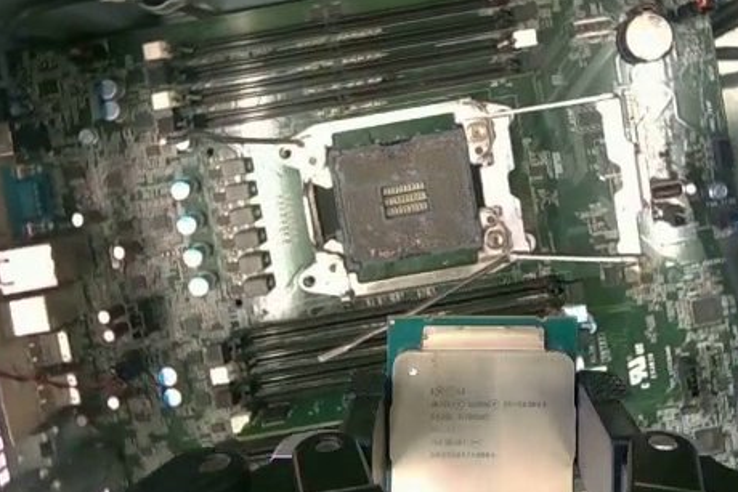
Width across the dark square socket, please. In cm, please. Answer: approx. 5.9 cm
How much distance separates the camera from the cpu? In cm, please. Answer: approx. 14.3 cm
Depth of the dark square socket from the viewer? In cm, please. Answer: approx. 27.2 cm
